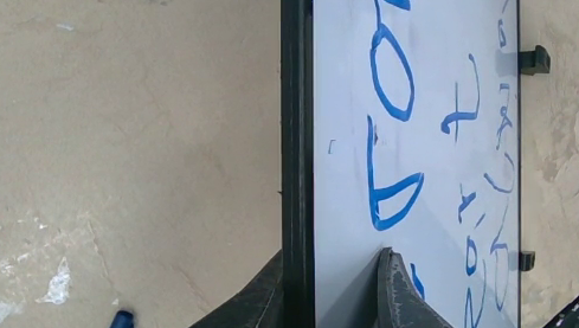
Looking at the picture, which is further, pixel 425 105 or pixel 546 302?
pixel 546 302

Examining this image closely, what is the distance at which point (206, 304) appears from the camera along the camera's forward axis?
34.9 centimetres

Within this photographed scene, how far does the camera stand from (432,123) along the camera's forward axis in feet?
0.592

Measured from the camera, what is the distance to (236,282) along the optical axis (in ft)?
1.153

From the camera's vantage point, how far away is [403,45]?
156 mm

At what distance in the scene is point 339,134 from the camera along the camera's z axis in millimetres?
119

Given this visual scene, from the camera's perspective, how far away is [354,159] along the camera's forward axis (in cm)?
12.5

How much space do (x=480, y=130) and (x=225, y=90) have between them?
0.174 meters

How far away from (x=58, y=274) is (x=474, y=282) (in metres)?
0.252

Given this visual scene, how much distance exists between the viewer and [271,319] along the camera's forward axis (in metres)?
0.094

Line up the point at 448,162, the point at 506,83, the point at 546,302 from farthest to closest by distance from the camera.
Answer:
the point at 546,302
the point at 506,83
the point at 448,162

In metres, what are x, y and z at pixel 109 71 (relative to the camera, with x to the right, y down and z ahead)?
(-0.110, -0.057, 0.337)

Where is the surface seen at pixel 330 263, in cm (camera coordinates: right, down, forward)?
(1.0, 2.2, 11.3)

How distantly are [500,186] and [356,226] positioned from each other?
19.7 centimetres

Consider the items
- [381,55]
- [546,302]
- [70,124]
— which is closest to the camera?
[381,55]

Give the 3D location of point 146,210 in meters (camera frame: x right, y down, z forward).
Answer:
(-0.090, 0.030, 0.342)

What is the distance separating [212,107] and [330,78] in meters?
0.238

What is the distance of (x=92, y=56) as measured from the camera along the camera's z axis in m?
0.335

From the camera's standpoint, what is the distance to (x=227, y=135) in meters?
0.348

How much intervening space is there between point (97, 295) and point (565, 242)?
350 mm

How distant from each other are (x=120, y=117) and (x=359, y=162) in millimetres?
245

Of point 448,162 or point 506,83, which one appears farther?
point 506,83

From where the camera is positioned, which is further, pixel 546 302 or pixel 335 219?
pixel 546 302
